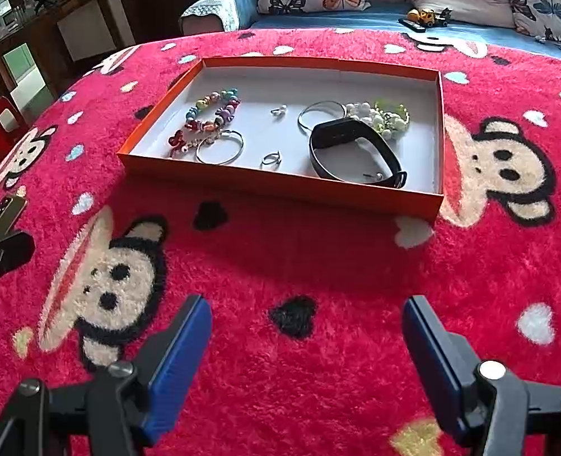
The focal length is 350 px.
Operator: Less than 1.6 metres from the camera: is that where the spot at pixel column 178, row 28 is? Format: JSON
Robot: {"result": false}
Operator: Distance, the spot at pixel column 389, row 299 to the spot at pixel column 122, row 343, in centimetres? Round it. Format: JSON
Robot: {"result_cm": 19}
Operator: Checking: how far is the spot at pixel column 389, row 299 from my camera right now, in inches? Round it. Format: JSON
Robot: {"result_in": 8}
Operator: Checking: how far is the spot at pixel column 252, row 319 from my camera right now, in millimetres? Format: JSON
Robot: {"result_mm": 220}
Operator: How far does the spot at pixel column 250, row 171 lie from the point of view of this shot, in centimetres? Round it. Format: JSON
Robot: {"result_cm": 26}
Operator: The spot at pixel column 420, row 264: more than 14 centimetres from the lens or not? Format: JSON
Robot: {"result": true}
